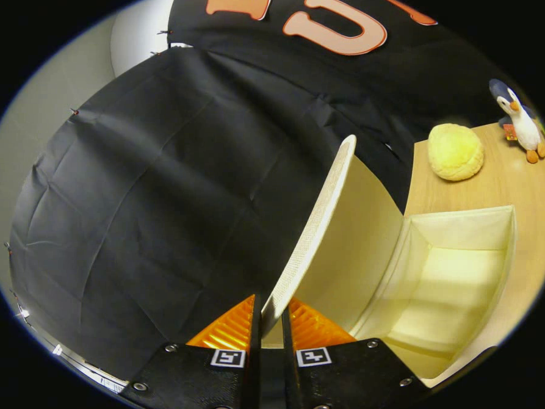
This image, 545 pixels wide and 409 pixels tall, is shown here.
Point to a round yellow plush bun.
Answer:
(456,152)

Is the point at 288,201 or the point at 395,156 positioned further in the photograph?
the point at 395,156

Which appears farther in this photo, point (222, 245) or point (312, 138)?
point (312, 138)

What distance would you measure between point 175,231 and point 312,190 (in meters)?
0.535

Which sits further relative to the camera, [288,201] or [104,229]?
[288,201]

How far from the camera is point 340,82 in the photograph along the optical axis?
71.0 cm

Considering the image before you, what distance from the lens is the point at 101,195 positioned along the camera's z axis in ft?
1.597

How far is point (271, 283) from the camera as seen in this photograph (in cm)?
65.3

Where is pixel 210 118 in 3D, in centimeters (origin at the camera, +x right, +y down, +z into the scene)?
(-23.8, -38.4, 68.5)

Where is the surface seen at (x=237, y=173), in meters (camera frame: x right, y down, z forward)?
(-0.121, -0.127, 0.686)

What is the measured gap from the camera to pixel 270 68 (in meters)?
0.733

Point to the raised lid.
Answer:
(320, 218)

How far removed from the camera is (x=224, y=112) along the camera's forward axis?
709 mm

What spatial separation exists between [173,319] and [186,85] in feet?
3.476

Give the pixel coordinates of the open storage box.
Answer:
(458, 273)

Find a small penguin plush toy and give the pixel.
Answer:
[520, 121]

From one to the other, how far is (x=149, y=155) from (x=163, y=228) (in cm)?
29.3

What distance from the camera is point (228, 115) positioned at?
71.2 cm

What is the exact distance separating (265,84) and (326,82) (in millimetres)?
276

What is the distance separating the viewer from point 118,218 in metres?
0.503

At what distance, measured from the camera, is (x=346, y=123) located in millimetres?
850
